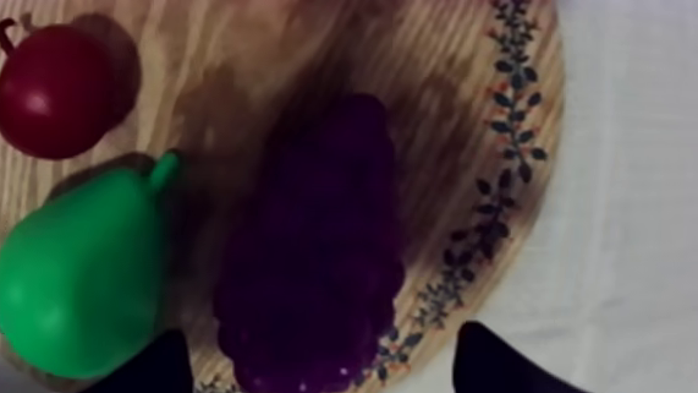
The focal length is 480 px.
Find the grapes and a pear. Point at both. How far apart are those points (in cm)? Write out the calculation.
Grapes: pixel (309, 263), depth ≈ 14.8 cm
Pear: pixel (82, 288), depth ≈ 13.2 cm
Offset in the image plane ≈ 7.2 cm
Depth offset = 14.8 − 13.2 = 1.6 cm
Total distance = √(offset in the image plane² + depth offset²) = √(7.2² + 1.6²) = 7.4 cm
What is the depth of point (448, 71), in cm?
17.2
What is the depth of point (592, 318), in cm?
22.5
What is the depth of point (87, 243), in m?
0.136
